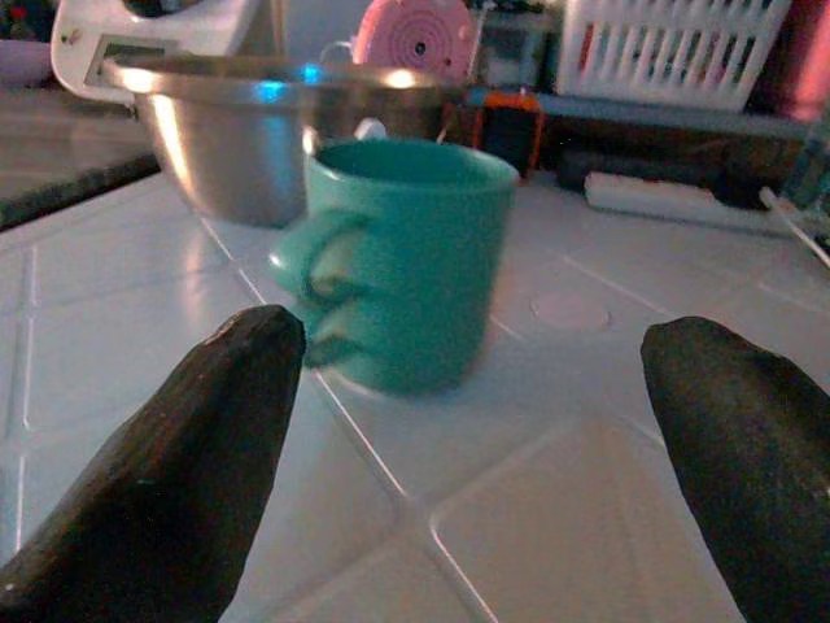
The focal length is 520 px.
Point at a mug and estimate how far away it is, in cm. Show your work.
Pixel: (411, 258)
Endpoints: (279, 238), (493, 284)
Span in pixels = √((493 - 279)² + (284 - 238)²) = 219 px
Real span ≈ 7.9 cm
Distance from the camera = focal length × real span / span in pixels = 520 × 7.9 / 219 = 18.8 cm
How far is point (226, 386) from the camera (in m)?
0.07
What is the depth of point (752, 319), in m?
0.32
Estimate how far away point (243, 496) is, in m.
0.07
